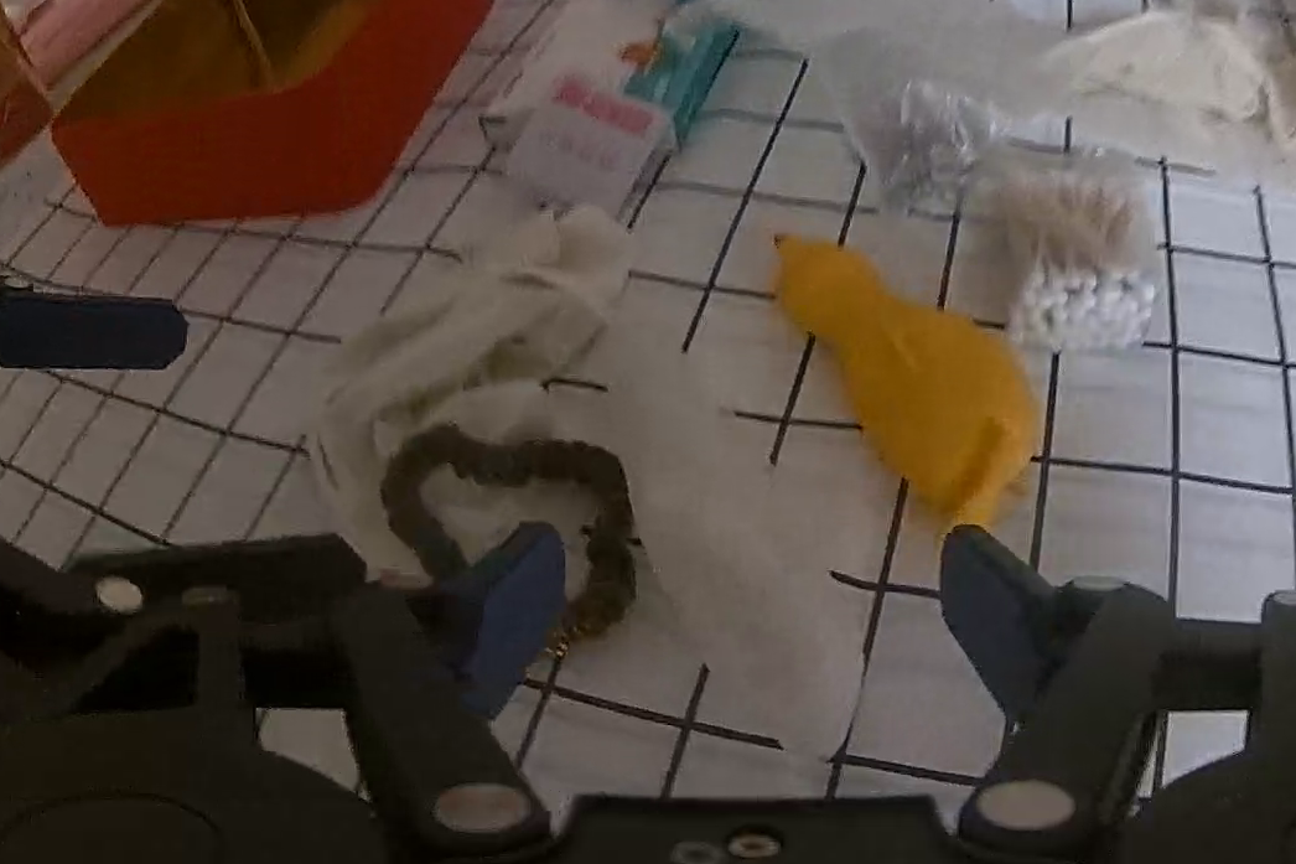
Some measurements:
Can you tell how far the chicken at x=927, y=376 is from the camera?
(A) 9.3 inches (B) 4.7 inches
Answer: (A)
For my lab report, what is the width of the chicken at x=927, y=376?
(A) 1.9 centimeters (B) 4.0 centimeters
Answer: (B)
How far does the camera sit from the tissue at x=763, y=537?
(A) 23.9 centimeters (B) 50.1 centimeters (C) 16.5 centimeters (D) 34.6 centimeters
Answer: (A)
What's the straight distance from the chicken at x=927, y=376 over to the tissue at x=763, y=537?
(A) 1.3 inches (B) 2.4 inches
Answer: (B)
